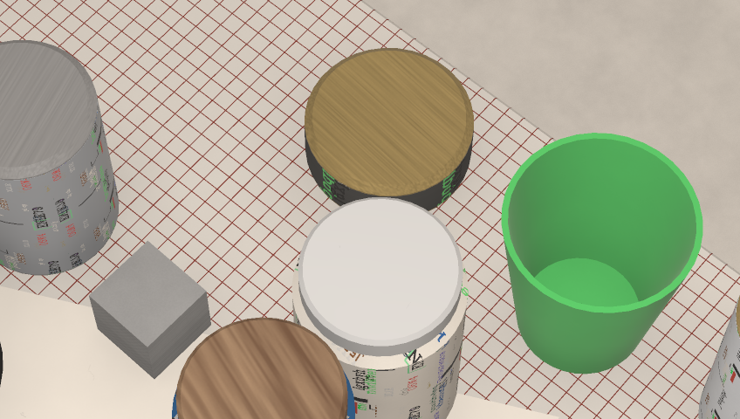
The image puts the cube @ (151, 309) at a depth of 1.01 m.
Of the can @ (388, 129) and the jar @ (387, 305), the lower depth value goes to the jar.
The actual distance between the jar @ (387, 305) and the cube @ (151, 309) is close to 0.15 m.
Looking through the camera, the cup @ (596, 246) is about 1.05 m away.
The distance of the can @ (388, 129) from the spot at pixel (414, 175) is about 0.03 m.
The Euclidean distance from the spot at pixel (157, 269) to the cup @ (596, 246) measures 0.22 m.
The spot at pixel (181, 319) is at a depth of 1.01 m.
